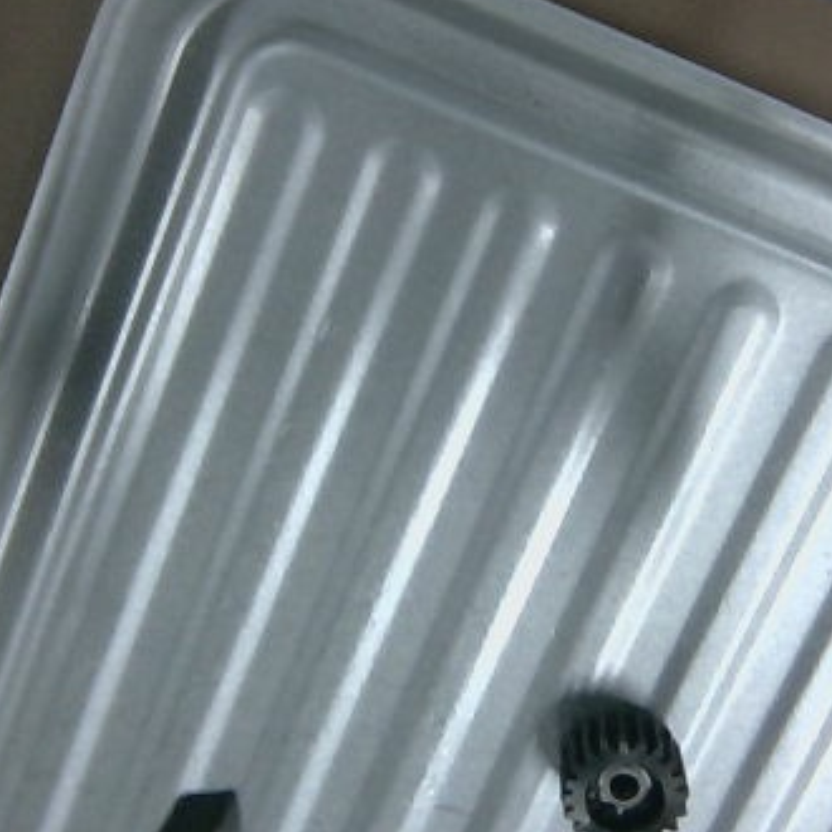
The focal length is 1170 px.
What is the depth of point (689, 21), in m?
0.182
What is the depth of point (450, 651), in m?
0.201
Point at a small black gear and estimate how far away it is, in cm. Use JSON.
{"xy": [626, 792], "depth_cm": 19.7}
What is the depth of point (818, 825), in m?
0.205
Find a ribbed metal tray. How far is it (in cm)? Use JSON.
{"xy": [462, 366], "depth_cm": 19.1}
